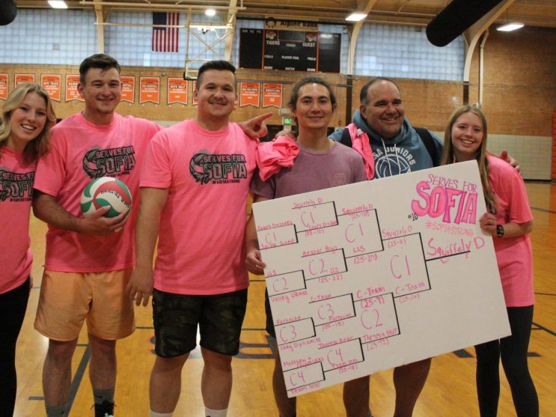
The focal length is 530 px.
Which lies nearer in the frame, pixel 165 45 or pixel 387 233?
pixel 387 233

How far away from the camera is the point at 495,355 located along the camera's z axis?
251 centimetres

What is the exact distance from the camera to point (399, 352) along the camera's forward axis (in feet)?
7.39

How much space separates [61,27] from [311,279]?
56.7 feet

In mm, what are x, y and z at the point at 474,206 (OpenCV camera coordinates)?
(859, -10, 2366)

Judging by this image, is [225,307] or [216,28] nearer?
[225,307]

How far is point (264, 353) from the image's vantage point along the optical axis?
12.5ft

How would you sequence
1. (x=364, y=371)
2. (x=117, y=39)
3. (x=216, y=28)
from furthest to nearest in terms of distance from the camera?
(x=117, y=39) > (x=216, y=28) > (x=364, y=371)

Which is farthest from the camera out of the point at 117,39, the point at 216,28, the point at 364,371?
the point at 117,39

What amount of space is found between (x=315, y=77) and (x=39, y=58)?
670 inches

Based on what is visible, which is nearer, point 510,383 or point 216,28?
point 510,383

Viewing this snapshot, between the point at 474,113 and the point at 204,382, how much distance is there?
1750mm

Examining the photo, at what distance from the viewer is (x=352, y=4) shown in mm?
17293

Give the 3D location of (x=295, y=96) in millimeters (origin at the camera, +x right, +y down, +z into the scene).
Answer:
(81, -510, 2416)

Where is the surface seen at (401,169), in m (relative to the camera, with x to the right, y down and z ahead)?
(0.59, -0.19, 2.57)

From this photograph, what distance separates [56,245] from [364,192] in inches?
56.9

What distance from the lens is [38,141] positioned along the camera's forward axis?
235cm

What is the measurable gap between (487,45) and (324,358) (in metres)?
19.4

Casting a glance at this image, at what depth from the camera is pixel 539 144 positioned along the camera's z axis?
20.3m

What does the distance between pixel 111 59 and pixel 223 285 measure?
117 centimetres

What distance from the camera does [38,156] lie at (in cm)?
234

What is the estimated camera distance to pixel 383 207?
227cm

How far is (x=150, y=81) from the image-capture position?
17.4 meters
